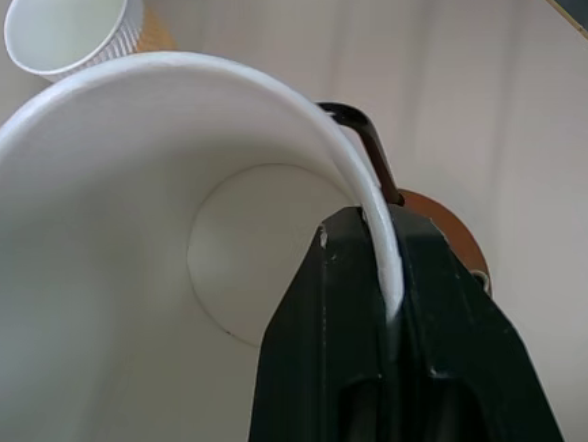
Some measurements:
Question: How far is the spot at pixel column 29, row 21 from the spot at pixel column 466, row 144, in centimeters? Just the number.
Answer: 23.3

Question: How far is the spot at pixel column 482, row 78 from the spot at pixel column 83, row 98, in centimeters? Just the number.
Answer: 24.6

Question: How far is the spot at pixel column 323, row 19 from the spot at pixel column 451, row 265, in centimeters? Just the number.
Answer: 27.2

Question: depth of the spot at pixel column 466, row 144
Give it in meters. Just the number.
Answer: 0.269

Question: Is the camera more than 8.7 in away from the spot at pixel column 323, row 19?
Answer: Yes.

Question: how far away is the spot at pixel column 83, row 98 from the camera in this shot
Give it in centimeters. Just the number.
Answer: 7.2

